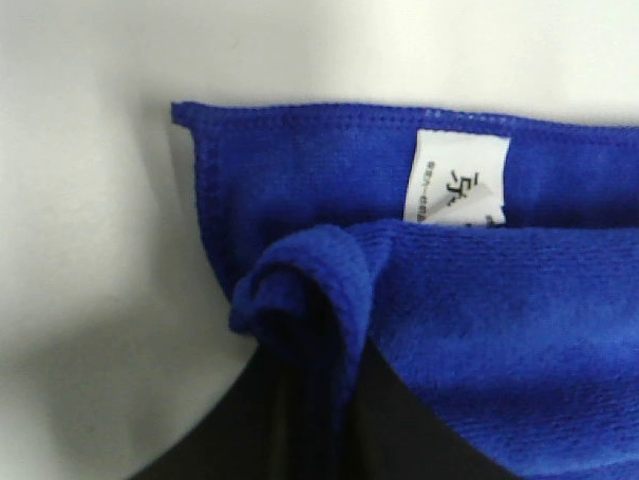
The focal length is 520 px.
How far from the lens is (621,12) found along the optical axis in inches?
5.53

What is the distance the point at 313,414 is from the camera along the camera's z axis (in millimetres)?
93

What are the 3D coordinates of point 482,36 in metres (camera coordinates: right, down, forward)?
(0.041, -0.051, 0.131)

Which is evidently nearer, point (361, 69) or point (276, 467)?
point (276, 467)

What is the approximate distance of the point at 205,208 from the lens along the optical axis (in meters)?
0.122

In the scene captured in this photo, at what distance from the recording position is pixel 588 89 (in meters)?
0.143

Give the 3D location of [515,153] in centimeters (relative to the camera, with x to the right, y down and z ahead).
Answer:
(5.2, -2.3, 14.0)

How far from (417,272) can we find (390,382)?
0.044m

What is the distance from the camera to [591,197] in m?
0.147

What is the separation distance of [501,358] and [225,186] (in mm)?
79

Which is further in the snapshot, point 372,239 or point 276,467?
point 372,239

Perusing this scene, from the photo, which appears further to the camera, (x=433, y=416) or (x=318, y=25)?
(x=318, y=25)

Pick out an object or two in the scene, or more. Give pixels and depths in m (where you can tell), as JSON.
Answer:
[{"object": "white tag", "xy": [458, 179], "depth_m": 0.136}, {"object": "towel", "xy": [294, 296]}]

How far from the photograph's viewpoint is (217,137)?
0.396ft

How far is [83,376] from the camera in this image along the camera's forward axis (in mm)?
123

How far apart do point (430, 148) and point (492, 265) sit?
0.034 metres

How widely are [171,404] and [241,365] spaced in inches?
0.74

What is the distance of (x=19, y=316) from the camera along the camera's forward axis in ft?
0.386
